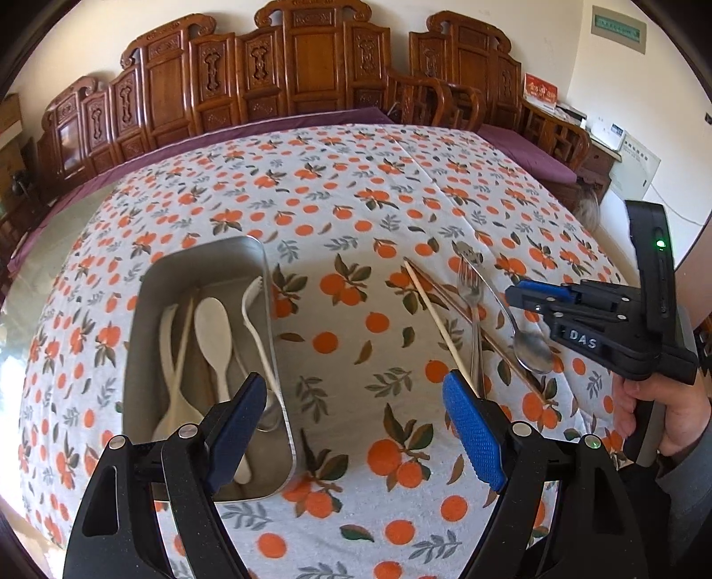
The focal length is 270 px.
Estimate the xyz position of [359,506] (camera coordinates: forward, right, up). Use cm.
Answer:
(15.1, 0.3, -14.0)

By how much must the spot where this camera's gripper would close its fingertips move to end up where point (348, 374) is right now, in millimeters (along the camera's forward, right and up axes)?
(82, -6, -22)

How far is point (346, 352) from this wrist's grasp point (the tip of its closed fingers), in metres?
0.09

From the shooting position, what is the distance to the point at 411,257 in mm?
293

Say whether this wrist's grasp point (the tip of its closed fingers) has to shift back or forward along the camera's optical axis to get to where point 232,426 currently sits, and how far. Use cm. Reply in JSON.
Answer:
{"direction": "back", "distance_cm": 5.2}

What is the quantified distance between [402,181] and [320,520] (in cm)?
43.8

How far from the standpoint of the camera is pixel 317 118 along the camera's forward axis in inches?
37.14

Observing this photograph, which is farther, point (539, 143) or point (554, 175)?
point (539, 143)

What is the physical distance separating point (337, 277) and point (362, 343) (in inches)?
3.01

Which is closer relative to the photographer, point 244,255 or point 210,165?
point 244,255

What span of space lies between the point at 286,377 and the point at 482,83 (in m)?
1.62

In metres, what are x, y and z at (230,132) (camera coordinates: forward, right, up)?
(0.885, -0.519, 0.703)

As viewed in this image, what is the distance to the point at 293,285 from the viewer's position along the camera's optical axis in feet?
0.87

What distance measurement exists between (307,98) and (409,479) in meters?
1.34

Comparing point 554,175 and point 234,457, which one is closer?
point 234,457

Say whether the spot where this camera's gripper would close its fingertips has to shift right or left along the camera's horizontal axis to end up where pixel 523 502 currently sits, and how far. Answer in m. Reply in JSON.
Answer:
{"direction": "right", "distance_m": 0.040}

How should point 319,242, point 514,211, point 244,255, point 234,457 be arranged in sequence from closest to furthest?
point 234,457 < point 244,255 < point 319,242 < point 514,211

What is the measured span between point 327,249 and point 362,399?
0.17 metres

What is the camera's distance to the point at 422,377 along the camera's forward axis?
212 millimetres

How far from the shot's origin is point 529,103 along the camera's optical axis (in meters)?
0.98

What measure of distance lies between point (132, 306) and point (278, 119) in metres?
1.06

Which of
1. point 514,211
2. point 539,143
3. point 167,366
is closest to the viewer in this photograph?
point 167,366

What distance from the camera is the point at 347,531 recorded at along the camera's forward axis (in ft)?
0.46

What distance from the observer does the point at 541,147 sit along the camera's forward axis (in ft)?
3.31

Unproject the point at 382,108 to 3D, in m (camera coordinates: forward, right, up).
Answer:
(1.053, 0.124, 0.923)

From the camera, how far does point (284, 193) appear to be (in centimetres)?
36.7

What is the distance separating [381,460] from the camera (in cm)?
17.2
